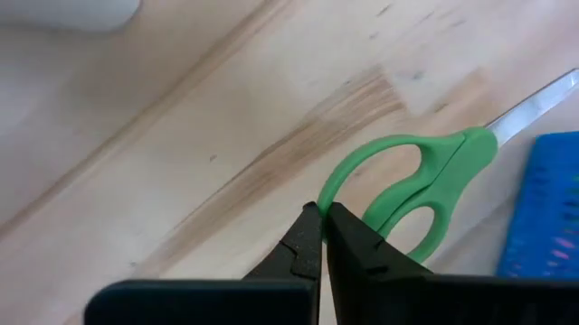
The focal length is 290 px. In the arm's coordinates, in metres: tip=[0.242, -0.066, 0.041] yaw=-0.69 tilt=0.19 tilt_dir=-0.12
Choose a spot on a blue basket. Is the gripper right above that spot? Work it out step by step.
Blue basket: pixel (541, 246)
Going straight down, the gripper lands at: (294, 175)
Error right in the image: about 0.144 m
Error up in the image: about -0.044 m
Image right, in the arm's axes = (cos(yaw), sin(yaw)) = (cos(-0.69), sin(-0.69)) = (0.771, -0.637)
Image up, in the arm's axes = (-sin(yaw), cos(yaw)) = (0.637, 0.771)
Move = error right * image right + error up * image up = 0.144 * (0.771, -0.637) + (-0.044) * (0.637, 0.771) = (0.083, -0.126) m
Target = tip + move = (0.242, -0.066) + (0.083, -0.126) = (0.325, -0.192) m
Distance to move = sqrt(0.083^2 + (-0.126)^2) = 0.151 m
Lined up (within 0.02 m)? 0.151 >= 0.02, so no
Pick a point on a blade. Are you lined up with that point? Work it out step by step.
Blade: pixel (523, 114)
Going straight down, the gripper lands at: (294, 175)
Error right in the image: about 0.142 m
Error up in the image: about 0.033 m
Image right, in the arm's axes = (cos(yaw), sin(yaw)) = (cos(-0.69), sin(-0.69)) = (0.771, -0.637)
Image up, in the arm's axes = (-sin(yaw), cos(yaw)) = (0.637, 0.771)
Move = error right * image right + error up * image up = 0.142 * (0.771, -0.637) + 0.033 * (0.637, 0.771) = (0.131, -0.065) m
Target = tip + move = (0.242, -0.066) + (0.131, -0.065) = (0.373, -0.131) m
Distance to move = sqrt(0.131^2 + (-0.065)^2) = 0.146 m
Lined up (within 0.02 m)? 0.146 >= 0.02, so no
